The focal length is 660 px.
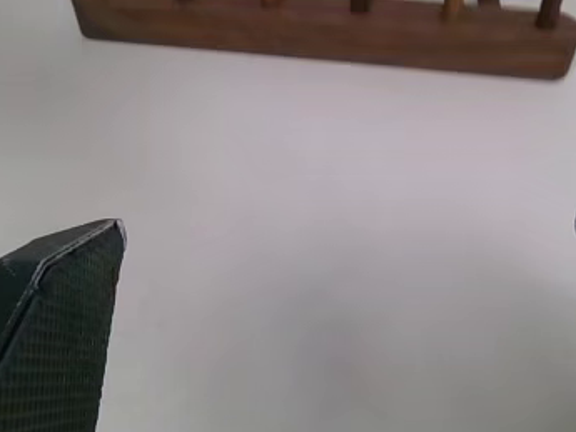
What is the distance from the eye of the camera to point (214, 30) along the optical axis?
271 mm

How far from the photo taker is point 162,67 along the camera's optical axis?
0.882 ft

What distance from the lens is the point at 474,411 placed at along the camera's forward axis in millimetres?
161

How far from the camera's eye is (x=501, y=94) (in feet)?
0.821

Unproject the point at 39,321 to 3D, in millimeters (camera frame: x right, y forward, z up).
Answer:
(-27, 71, -11)

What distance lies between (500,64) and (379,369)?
0.141 meters

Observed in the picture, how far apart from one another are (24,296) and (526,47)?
0.225 metres

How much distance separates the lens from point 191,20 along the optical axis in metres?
0.270

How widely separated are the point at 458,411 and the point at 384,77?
143mm

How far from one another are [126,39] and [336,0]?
0.297 feet

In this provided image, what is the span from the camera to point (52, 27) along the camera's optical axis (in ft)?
0.951

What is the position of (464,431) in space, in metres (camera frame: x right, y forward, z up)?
(0.042, 0.159, -0.052)

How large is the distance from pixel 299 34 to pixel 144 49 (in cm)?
6.7

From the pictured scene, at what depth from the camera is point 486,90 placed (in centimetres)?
25.2

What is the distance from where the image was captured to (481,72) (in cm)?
25.9

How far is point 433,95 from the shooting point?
0.829 feet

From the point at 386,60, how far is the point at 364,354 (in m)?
0.134

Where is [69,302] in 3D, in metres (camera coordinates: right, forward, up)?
(-0.026, 0.079, -0.010)
